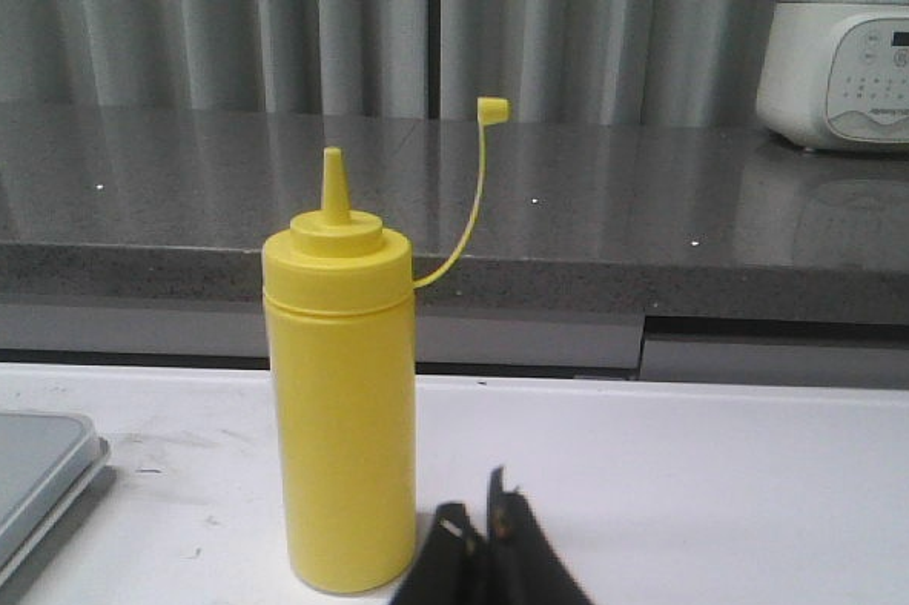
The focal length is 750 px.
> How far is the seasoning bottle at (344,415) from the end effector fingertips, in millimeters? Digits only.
205
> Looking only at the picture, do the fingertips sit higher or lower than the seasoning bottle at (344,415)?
lower
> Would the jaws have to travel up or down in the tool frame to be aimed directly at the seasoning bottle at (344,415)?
down
